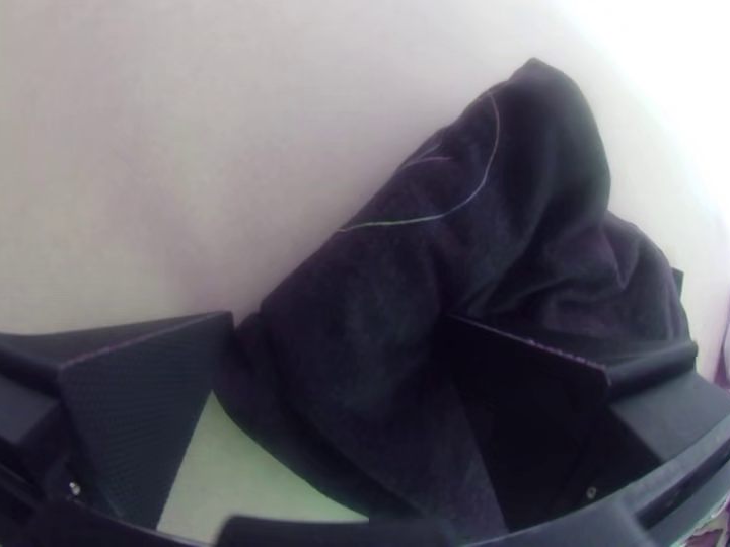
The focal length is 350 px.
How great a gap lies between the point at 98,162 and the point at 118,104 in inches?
0.86

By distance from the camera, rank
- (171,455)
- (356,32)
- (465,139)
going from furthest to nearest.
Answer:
(356,32)
(465,139)
(171,455)

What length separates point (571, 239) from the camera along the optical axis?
9.0 cm

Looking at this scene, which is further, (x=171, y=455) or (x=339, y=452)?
(x=339, y=452)

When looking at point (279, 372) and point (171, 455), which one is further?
point (279, 372)

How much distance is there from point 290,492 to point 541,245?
4.72 inches

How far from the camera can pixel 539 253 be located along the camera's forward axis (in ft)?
0.297

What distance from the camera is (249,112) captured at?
10.1cm

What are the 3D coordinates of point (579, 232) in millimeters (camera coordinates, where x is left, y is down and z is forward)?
(-65, -10, 90)

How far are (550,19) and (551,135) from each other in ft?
0.431

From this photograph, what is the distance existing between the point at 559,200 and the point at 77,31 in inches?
7.37

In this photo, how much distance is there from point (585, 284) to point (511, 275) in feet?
0.095

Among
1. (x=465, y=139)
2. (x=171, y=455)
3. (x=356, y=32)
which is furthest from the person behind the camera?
(x=356, y=32)

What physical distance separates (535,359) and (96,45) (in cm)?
17.2

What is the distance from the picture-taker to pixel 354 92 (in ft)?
0.359

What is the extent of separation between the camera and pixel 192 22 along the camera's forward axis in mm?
92

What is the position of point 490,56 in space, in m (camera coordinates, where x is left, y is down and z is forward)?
(-0.058, -0.094, 0.125)

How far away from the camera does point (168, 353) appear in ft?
0.199

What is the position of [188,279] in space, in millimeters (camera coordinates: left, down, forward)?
(55, 3, 98)

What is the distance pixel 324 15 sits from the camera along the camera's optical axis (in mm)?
105

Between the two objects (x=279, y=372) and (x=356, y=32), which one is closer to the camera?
(x=279, y=372)

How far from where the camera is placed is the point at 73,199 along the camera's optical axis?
8.5 centimetres

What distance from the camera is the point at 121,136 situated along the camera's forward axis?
89 mm
